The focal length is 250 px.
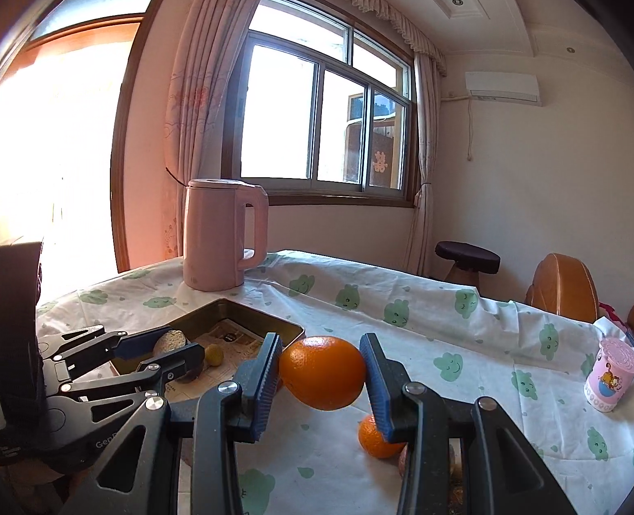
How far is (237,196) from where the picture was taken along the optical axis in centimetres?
44.4

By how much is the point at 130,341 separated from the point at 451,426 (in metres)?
0.204

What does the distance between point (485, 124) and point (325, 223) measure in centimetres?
194.1

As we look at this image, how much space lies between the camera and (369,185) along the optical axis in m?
1.921

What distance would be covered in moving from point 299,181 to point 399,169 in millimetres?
1166

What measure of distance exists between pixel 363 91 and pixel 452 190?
4.235ft

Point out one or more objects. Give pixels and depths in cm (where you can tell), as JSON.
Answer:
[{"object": "tin", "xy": [293, 326], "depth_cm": 29.6}, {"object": "small yellow fruit", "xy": [214, 355], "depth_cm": 26.1}, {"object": "pink printed cup", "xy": [612, 371]}]

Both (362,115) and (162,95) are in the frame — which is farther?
(362,115)

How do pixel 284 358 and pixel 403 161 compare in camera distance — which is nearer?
pixel 284 358

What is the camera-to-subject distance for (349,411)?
0.717 ft

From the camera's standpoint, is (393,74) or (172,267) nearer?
(172,267)

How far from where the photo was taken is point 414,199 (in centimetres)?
222.5

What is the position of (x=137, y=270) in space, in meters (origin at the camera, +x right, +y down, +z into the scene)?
(-0.407, 0.021, 0.461)

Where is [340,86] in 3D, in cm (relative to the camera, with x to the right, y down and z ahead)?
(16.9, -127.2, 153.7)

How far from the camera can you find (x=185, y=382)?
9.00 inches

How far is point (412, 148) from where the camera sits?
6.911 ft

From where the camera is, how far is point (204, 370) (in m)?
0.254

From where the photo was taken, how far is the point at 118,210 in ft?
2.718
